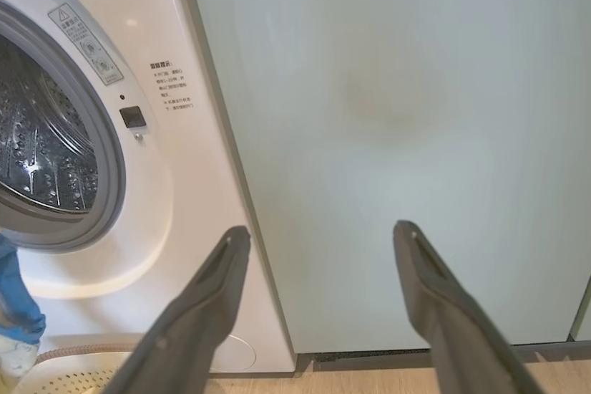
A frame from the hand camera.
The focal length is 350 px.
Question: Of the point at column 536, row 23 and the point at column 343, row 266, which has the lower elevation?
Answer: The point at column 343, row 266

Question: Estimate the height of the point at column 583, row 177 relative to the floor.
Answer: 14.7 inches

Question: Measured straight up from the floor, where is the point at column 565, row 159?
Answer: 15.7 inches

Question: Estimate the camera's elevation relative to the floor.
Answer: 23.0 inches

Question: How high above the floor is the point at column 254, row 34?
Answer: 21.8 inches

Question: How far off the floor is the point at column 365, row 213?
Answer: 13.8 inches

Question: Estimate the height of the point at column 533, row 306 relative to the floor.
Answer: 6.7 inches

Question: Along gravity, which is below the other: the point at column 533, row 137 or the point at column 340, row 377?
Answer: The point at column 340, row 377

